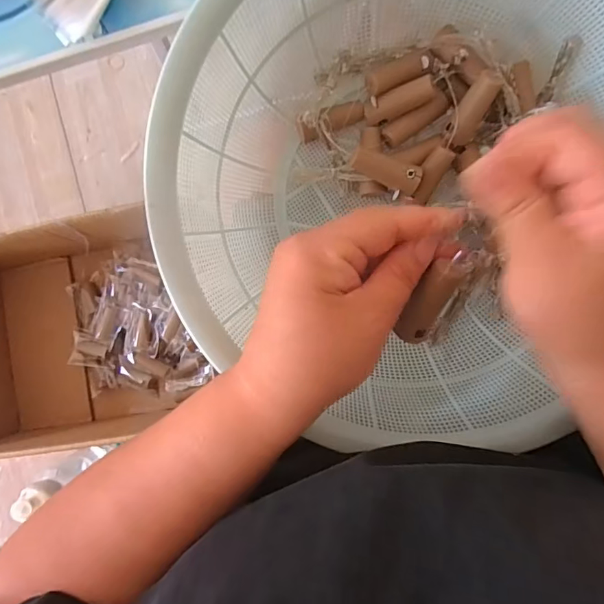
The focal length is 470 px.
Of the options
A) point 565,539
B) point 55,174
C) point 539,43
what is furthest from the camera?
point 55,174

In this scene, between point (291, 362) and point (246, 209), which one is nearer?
point (291, 362)

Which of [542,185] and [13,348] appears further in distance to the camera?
[13,348]

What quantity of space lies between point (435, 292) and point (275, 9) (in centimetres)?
20.4

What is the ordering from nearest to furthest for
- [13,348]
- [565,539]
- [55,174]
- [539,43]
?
1. [565,539]
2. [539,43]
3. [13,348]
4. [55,174]

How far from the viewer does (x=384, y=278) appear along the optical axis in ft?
0.726

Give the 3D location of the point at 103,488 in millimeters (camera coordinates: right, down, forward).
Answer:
(-107, 100, 251)

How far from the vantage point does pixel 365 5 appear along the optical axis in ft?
1.059

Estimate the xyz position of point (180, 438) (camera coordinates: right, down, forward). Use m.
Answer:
(-0.062, 0.069, 0.238)

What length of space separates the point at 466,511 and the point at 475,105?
260 mm

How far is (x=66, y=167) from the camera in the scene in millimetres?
879

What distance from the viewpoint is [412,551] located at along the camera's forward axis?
0.192 meters

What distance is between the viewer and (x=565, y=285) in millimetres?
199

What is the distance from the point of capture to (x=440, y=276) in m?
0.237

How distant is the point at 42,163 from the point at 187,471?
87.0 centimetres

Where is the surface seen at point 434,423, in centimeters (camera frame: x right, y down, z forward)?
(8.5, 7.9, 30.9)

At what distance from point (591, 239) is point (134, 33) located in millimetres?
296

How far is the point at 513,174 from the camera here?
202mm

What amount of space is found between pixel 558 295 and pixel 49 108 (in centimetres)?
96.5

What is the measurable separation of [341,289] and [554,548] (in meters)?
0.132

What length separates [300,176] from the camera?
0.369 metres

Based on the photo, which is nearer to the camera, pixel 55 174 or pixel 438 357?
pixel 438 357

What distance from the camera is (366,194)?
0.360 metres
